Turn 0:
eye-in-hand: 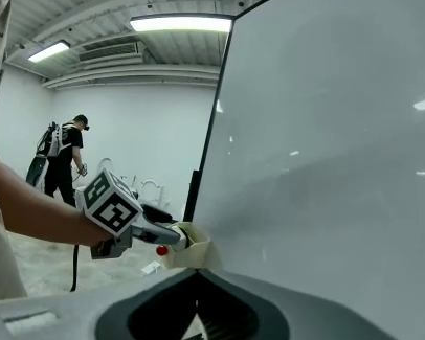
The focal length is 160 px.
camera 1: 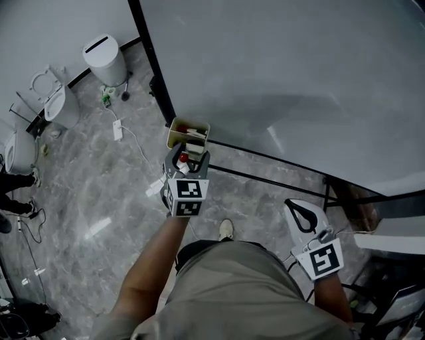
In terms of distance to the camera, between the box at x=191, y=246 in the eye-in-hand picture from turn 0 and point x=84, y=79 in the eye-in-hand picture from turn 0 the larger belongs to point x=84, y=79 in the eye-in-hand picture from turn 0.
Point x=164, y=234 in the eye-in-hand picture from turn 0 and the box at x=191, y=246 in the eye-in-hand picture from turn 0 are 0.1 metres apart.
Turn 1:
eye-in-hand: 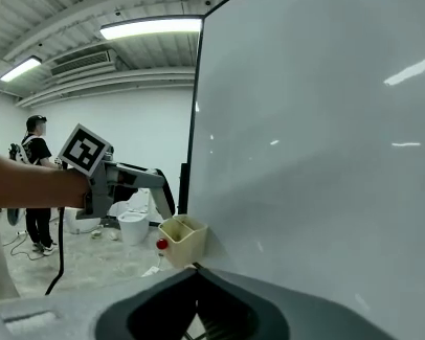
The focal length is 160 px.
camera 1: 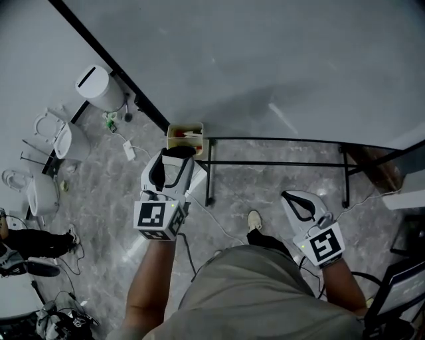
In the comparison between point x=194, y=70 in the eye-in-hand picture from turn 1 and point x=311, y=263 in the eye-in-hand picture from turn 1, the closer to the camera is point x=311, y=263 in the eye-in-hand picture from turn 1.
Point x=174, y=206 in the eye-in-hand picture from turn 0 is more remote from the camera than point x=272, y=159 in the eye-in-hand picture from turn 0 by 2.4 metres.
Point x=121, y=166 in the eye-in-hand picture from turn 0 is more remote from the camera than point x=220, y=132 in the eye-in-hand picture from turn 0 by 2.3 metres.
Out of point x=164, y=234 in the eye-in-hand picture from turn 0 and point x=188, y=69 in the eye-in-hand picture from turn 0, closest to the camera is point x=164, y=234 in the eye-in-hand picture from turn 0.
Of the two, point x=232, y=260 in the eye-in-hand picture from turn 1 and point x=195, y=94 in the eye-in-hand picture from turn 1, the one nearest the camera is point x=232, y=260 in the eye-in-hand picture from turn 1.
